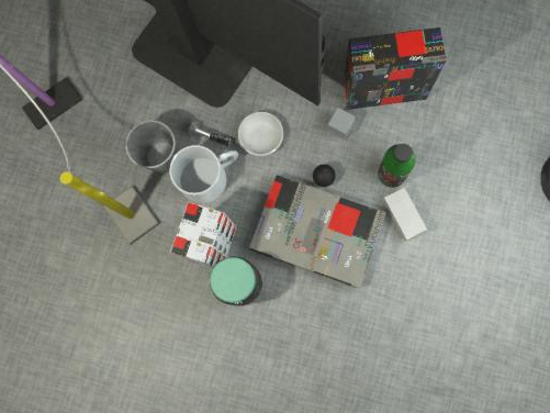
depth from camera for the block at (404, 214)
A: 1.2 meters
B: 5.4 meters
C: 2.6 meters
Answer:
A
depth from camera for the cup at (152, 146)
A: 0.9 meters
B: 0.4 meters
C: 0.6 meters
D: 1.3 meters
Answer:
D
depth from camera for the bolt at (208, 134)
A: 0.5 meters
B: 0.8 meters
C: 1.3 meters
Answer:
C
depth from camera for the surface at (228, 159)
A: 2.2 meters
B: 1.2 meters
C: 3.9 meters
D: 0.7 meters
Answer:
B
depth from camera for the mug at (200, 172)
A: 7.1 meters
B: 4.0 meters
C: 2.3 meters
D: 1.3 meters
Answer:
D
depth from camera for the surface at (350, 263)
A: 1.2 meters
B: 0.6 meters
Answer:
A
